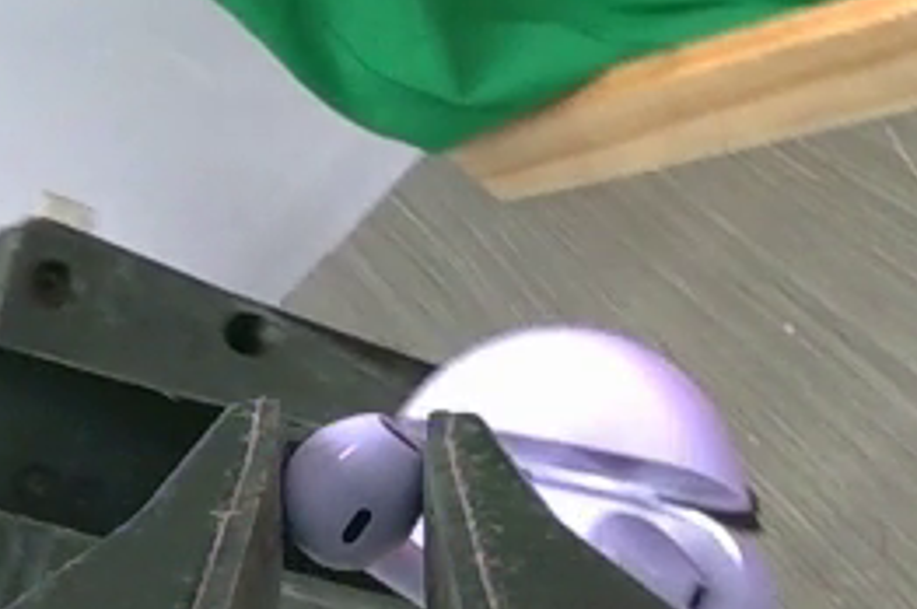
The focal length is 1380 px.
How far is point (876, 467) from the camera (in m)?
0.447
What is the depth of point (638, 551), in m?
0.167
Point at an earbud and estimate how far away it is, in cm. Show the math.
Pixel: (358, 470)
Edges: (353, 418), (353, 568)
Size in the image = 568 - 418 = 150 px
Physical size ≈ 1.6 cm
Distance = focal length × physical size / size in the image = 1380 × 1.6 / 150 = 14.7 cm
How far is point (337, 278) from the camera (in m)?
0.722
